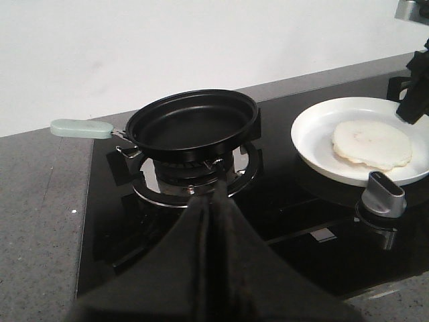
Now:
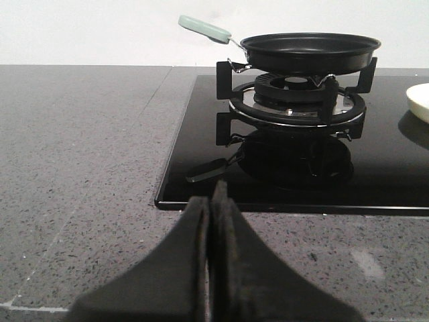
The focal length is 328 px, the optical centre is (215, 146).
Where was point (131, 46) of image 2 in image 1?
[11, 114]
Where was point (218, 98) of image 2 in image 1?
[117, 185]
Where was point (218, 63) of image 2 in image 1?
[108, 155]
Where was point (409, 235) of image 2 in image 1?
out of view
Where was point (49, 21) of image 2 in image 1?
out of view
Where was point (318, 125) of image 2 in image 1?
hidden
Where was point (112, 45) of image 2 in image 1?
out of view
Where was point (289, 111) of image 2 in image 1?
[191, 187]
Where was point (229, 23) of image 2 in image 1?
[115, 70]
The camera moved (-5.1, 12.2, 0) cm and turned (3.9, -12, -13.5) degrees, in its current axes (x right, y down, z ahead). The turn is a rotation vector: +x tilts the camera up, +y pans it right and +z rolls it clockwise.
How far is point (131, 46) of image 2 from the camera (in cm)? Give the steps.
Same point in image 1: (11, 114)
Lens distortion: small
Without the rotation = (11, 114) rotated by (-3.9, 12, 13.5) degrees = (106, 104)
Parallax in y = 104 - 46 = 58 px
Pixels from centre = 104 - 146 = -42 px
Depth = (focal length · move down - pixels from centre · move ahead) / parallax = (328 · 12.2 - (-42) · 0) / 58 = (4001.6 - 0) / 58 = 4001.6 / 58 = 69.0 cm
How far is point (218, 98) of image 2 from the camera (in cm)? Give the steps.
Same point in image 1: (117, 185)
Lens distortion: small
Without the rotation = (117, 185) rotated by (-3.9, 12, 13.5) degrees = (179, 190)
Parallax in y = 190 - 98 = 92 px
Pixels from centre = 190 - 146 = 44 px
Depth = (focal length · move down - pixels from centre · move ahead) / parallax = (328 · 12.2 - 44 · 0) / 92 = (4001.6 - 0) / 92 = 4001.6 / 92 = 43.5 cm
